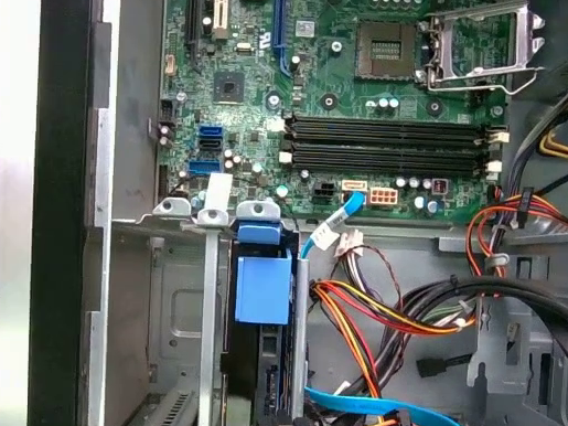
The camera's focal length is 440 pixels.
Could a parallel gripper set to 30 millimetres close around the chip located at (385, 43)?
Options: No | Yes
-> No
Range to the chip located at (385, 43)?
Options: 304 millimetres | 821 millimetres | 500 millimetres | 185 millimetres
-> 304 millimetres
